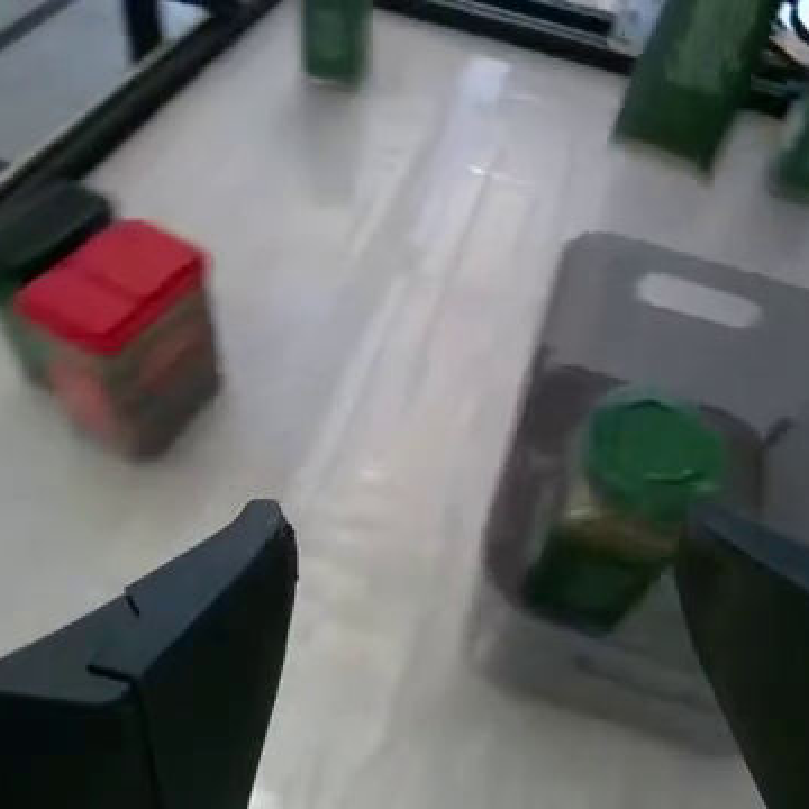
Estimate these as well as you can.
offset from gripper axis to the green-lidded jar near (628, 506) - 54 mm right, 47 mm down
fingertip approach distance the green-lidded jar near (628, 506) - 102 mm
